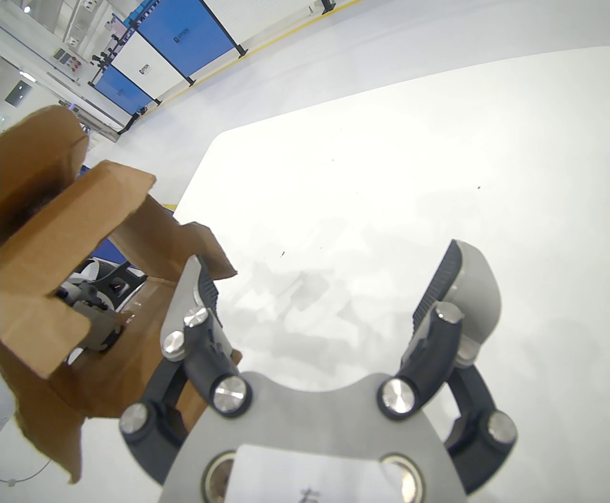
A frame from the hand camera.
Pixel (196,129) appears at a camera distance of 2937 millimetres.
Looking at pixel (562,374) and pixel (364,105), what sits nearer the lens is pixel (562,374).
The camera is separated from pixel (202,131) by 2782 millimetres.
